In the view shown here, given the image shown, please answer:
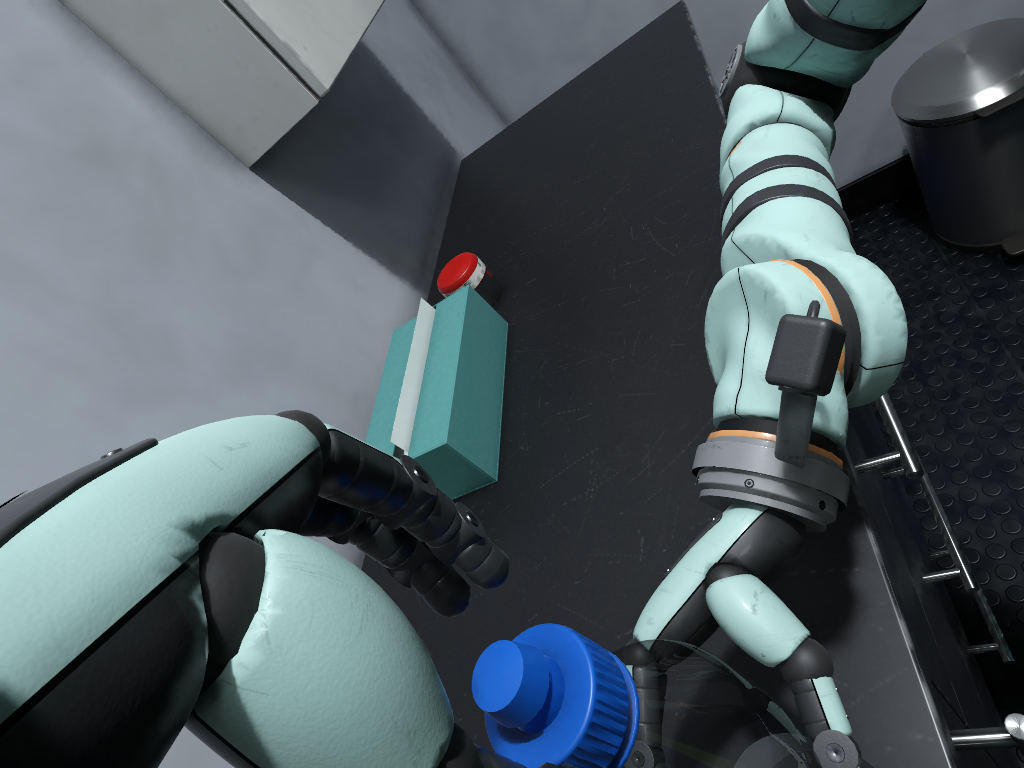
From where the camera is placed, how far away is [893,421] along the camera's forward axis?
0.503 m

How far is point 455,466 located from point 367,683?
18.52 inches

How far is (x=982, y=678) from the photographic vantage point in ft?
2.697

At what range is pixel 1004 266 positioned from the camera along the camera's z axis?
1.239 meters

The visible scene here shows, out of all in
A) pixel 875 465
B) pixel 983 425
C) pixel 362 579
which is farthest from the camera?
pixel 983 425

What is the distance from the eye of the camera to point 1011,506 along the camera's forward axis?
1.002 metres

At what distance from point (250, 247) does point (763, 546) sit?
612mm

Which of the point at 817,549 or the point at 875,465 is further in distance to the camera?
the point at 875,465

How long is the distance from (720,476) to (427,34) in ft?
4.256

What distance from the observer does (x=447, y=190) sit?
3.571 feet

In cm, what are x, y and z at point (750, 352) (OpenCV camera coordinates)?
(10.8, -1.4, 27.7)

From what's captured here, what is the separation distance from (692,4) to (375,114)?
2.356 ft

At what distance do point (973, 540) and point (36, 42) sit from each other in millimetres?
1397

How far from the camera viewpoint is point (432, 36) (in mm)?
1292

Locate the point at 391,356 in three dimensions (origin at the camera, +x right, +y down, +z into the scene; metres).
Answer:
(-0.134, -0.031, 0.680)

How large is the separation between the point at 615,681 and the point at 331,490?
3.37 inches

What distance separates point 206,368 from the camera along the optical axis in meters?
0.571

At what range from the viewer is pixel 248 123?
2.196ft

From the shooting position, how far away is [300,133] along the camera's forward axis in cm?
81.4

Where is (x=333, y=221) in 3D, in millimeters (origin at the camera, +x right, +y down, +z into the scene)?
(-234, -213, 801)

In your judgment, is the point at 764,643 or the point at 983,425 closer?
the point at 764,643

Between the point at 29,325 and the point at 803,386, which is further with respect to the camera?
the point at 29,325

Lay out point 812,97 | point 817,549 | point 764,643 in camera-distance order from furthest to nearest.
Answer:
point 812,97, point 817,549, point 764,643
